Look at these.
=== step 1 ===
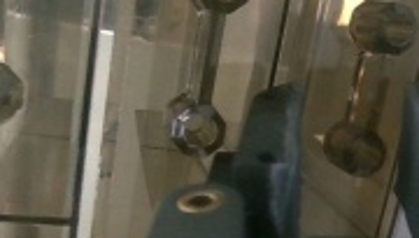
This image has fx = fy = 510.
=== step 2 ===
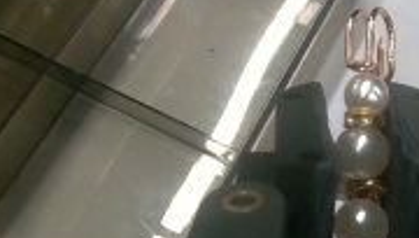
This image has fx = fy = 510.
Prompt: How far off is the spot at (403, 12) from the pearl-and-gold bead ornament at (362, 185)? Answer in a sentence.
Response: Taking depth into account, the pearl-and-gold bead ornament at (362, 185) and the spot at (403, 12) are 10 centimetres apart.

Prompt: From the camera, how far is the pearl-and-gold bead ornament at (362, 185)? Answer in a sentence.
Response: The pearl-and-gold bead ornament at (362, 185) is at a depth of 10 centimetres.

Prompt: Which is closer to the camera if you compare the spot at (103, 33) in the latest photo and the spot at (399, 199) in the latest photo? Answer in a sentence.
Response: From the camera's viewpoint, the closer of the spot at (103, 33) in the latest photo and the spot at (399, 199) in the latest photo is the spot at (399, 199) in the latest photo.

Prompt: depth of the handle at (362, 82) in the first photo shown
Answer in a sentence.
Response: In camera coordinates, the handle at (362, 82) in the first photo shown has a depth of 10 centimetres.

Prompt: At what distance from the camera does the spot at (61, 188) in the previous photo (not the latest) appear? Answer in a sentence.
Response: Looking through the camera, the spot at (61, 188) in the previous photo (not the latest) is about 10 centimetres away.

